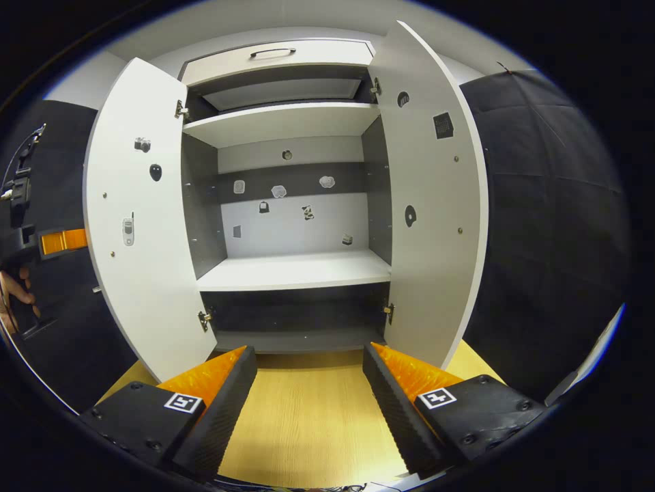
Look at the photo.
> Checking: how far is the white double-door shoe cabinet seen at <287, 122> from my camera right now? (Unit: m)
About 0.512 meters from the camera.
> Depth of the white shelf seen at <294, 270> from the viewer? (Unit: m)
The camera is 0.570 meters from the white shelf seen at <294, 270>.
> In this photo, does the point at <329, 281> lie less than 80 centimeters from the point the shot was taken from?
Yes
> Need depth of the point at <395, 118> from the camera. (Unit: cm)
That's 34.6 centimeters.
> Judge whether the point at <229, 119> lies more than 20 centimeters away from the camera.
Yes
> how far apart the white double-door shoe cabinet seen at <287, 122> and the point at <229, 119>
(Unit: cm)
It's about 16.4 centimeters.
